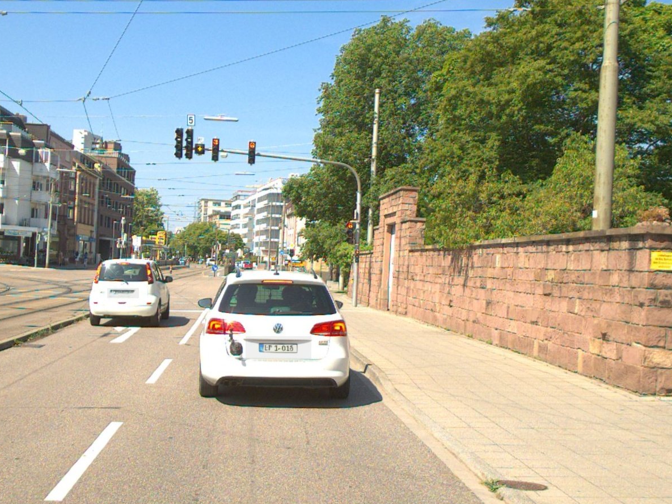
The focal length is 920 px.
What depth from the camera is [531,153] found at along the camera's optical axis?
1330 inches

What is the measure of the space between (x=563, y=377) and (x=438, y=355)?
2.69m

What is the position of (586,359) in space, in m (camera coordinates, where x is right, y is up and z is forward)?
(3.52, -1.45, 13.21)

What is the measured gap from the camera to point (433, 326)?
900 inches

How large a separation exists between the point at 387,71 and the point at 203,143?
577 inches

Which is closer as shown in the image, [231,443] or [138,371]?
[231,443]

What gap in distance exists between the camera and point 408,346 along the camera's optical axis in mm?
16985

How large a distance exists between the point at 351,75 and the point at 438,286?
26.3 meters

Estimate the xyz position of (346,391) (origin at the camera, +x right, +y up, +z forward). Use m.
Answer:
(0.12, -1.49, 10.27)

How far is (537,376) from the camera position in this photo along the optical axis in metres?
12.9

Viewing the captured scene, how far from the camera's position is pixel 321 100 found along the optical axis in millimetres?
52070

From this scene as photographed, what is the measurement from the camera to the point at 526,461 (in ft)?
24.2

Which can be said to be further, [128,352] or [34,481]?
[128,352]

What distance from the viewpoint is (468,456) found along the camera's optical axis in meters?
7.57

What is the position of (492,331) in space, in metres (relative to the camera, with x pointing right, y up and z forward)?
(3.06, -1.50, 18.23)

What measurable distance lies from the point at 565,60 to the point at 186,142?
14.0m

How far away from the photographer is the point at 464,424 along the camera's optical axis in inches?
357

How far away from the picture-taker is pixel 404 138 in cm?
4886

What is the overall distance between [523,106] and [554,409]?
915 inches

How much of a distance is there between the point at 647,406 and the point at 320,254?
6277 centimetres

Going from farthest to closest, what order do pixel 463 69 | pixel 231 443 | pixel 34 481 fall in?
pixel 463 69 → pixel 231 443 → pixel 34 481

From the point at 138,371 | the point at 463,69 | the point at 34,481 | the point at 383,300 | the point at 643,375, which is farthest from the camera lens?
the point at 463,69

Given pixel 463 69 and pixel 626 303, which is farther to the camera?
pixel 463 69
